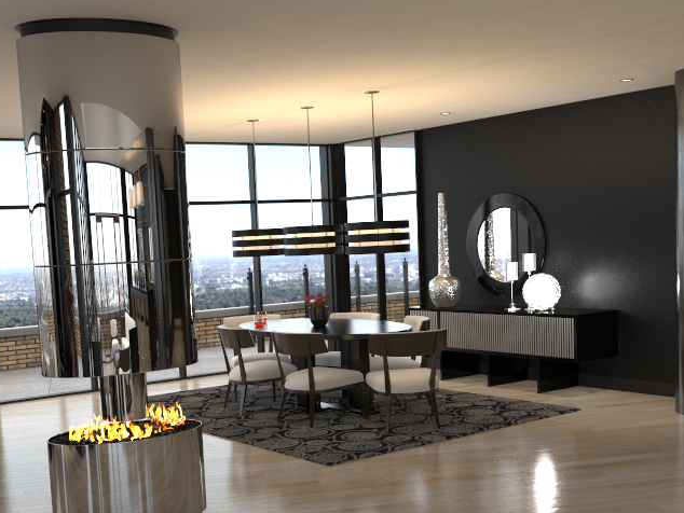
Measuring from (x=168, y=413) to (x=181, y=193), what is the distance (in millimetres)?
1248

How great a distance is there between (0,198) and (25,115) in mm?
5109

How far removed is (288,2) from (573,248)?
17.6 ft

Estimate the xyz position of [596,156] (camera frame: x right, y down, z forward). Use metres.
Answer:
(2.37, -0.92, 9.22)

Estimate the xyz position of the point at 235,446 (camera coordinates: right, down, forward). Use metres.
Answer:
(-0.81, 1.46, 7.19)

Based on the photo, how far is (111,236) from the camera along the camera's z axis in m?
4.95

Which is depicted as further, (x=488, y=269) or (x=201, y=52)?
(x=488, y=269)

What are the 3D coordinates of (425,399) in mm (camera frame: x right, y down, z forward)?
(780, 1337, 8874)

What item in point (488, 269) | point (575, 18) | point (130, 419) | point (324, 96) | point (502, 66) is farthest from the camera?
point (488, 269)

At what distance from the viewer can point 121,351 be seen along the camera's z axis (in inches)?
195

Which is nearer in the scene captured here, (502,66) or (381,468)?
(381,468)

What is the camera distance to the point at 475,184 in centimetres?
1043

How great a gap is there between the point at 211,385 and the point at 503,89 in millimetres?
4472

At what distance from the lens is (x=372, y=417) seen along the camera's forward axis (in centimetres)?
808

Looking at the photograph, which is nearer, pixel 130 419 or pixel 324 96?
pixel 130 419

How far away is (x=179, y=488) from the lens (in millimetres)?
5153

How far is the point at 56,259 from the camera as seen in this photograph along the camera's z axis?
16.1 feet

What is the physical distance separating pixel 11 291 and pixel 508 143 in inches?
211

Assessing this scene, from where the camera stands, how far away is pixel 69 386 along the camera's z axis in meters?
10.1

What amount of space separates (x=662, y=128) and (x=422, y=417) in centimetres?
332

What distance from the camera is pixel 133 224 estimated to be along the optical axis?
5.00 m

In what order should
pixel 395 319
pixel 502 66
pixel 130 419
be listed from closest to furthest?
pixel 130 419 < pixel 502 66 < pixel 395 319

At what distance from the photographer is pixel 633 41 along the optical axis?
6.47 meters
